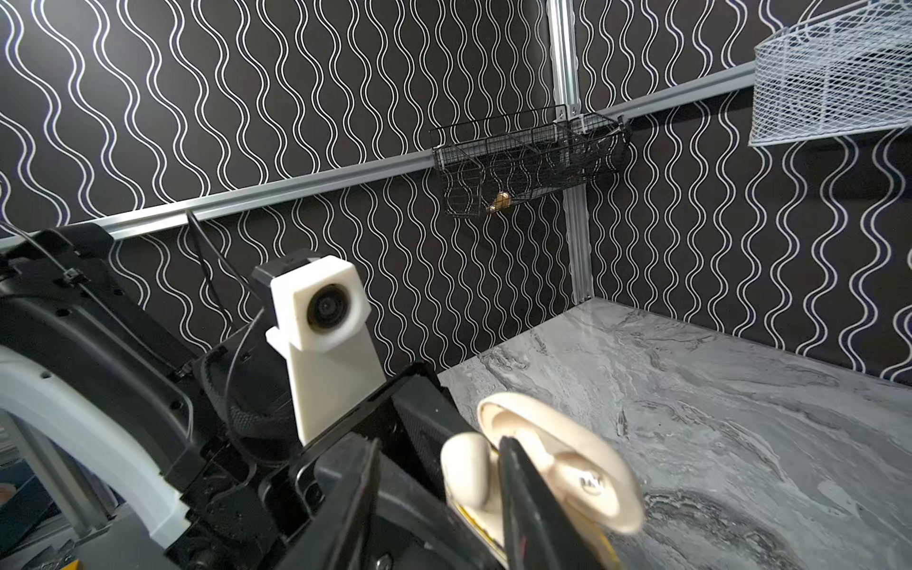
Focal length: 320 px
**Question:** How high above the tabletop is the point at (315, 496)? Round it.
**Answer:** It's 24 cm up.

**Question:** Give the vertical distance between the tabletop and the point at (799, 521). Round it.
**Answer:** It's 0 cm up.

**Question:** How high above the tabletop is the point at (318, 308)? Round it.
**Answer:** It's 31 cm up.

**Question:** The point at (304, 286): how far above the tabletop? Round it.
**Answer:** Its height is 32 cm.

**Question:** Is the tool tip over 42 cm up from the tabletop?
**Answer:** no

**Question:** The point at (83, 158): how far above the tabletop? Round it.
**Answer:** Its height is 47 cm.

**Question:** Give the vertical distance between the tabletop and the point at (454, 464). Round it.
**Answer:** Its height is 27 cm.

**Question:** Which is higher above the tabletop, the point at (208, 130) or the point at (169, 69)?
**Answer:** It's the point at (169, 69).

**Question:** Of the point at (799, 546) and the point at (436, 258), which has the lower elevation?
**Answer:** The point at (799, 546) is lower.

